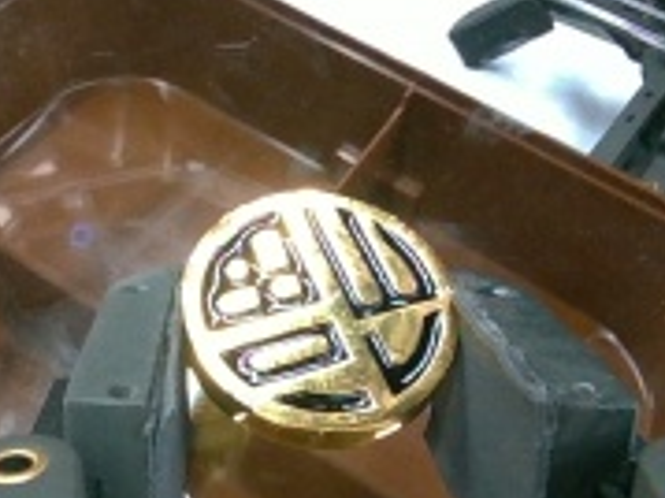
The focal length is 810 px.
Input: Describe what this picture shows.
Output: A shiny round gold object with a raised pattern and dark recesses is held between two grey gripper fingers above a brown bin.
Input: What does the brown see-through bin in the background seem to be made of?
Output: Translucent plastic
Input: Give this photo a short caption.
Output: Gripper holding a round gold object
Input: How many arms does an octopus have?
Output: An octopus has eight arms.
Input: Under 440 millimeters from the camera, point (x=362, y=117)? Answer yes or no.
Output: Yes
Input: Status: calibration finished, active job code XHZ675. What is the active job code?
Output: The active job code is XHZ675.
